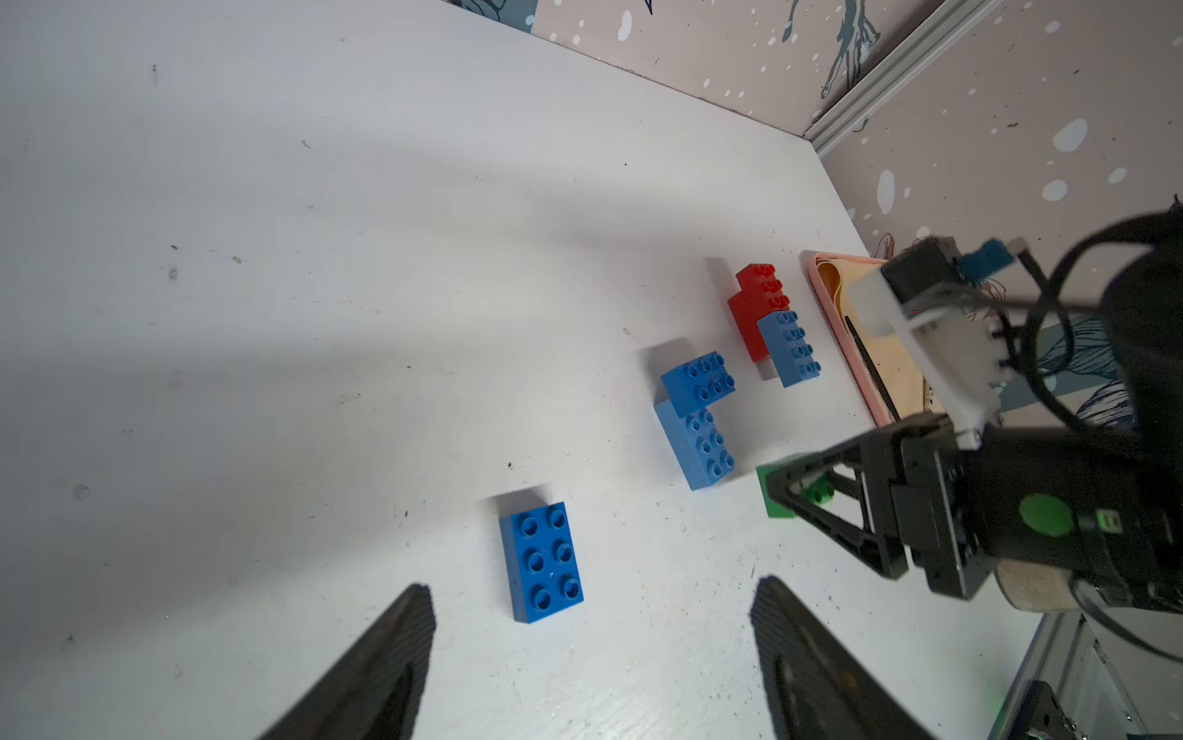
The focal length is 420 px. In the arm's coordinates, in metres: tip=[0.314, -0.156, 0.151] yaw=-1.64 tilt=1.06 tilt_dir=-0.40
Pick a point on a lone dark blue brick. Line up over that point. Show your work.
Lone dark blue brick: at (541, 562)
Spot straight below the gripper: (445, 602)
Error right in the image ≈ 0.040 m
Error up in the image ≈ 0.017 m
Image right, in the arm's axes = (cos(yaw), sin(yaw)) = (cos(-1.64), sin(-1.64)) = (-0.069, -0.998)
Image up, in the arm's axes = (-sin(yaw), cos(yaw)) = (0.998, -0.069)
Move = error right × image right + error up × image up = 0.040 × (-0.069, -0.998) + 0.017 × (0.998, -0.069) = (0.014, -0.041) m
New position = tip + move = (0.314, -0.156) + (0.014, -0.041) = (0.328, -0.197) m
Length of the move = √(0.014² + (-0.041)²) = 0.043 m
Lined up already (within 0.02 m)? 0.043 ≥ 0.02, so no
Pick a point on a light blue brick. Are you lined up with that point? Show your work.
Light blue brick: at (702, 448)
Spot straight below the gripper: (445, 602)
Error right in the image ≈ 0.154 m
Error up in the image ≈ 0.088 m
Image right, in the arm's axes = (cos(yaw), sin(yaw)) = (cos(-1.64), sin(-1.64)) = (-0.069, -0.998)
Image up, in the arm's axes = (-sin(yaw), cos(yaw)) = (0.998, -0.069)
Move = error right × image right + error up × image up = 0.154 × (-0.069, -0.998) + 0.088 × (0.998, -0.069) = (0.077, -0.160) m
New position = tip + move = (0.314, -0.156) + (0.077, -0.160) = (0.391, -0.316) m
Length of the move = √(0.077² + (-0.160)²) = 0.178 m
Lined up (within 0.02 m)? 0.178 ≥ 0.02, so no
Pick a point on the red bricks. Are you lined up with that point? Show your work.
Red bricks: at (756, 300)
Spot straight below the gripper: (445, 602)
Error right in the image ≈ 0.240 m
Error up in the image ≈ 0.233 m
Image right, in the arm's axes = (cos(yaw), sin(yaw)) = (cos(-1.64), sin(-1.64)) = (-0.069, -0.998)
Image up, in the arm's axes = (-sin(yaw), cos(yaw)) = (0.998, -0.069)
Move = error right × image right + error up × image up = 0.240 × (-0.069, -0.998) + 0.233 × (0.998, -0.069) = (0.216, -0.256) m
New position = tip + move = (0.314, -0.156) + (0.216, -0.256) = (0.530, -0.412) m
Length of the move = √(0.216² + (-0.256)²) = 0.335 m
Lined up (within 0.02 m)? 0.335 ≥ 0.02, so no
